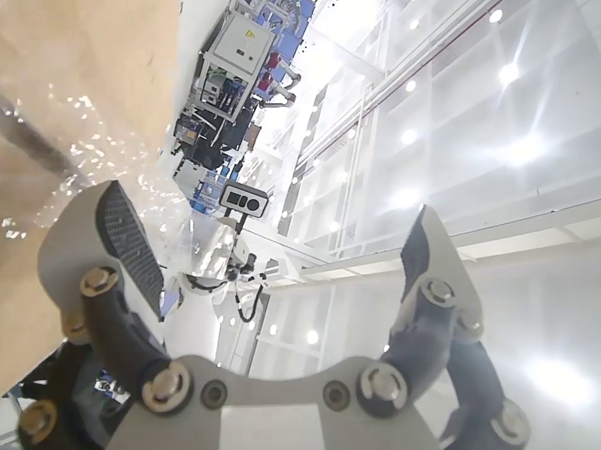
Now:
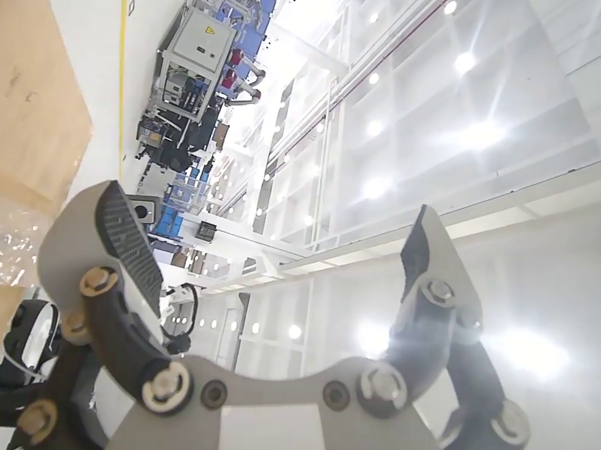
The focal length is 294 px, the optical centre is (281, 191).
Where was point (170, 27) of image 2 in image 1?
[213, 30]
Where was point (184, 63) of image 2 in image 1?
[224, 65]
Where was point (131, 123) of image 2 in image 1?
[170, 120]
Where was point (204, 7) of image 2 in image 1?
[245, 10]
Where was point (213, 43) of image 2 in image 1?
[252, 46]
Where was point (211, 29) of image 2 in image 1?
[251, 32]
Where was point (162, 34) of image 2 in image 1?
[205, 36]
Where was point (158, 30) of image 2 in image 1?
[201, 32]
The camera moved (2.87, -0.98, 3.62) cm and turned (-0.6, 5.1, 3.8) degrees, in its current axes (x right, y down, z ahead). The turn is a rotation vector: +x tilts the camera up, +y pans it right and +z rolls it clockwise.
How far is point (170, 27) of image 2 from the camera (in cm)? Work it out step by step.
Same point in image 1: (213, 30)
Lens distortion: small
Without the rotation = (213, 30) rotated by (0.6, -5.1, -3.8) degrees = (173, 27)
Disparity in x = 173 - 170 = 3 px, too small to triangulate
Depth by eye: about 420.2 cm
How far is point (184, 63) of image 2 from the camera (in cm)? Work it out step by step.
Same point in image 1: (224, 65)
Lens distortion: small
Without the rotation = (224, 65) rotated by (0.6, -5.1, -3.8) degrees = (187, 63)
Disparity in x = 187 - 184 = 3 px, too small to triangulate
Depth by eye: about 413.8 cm
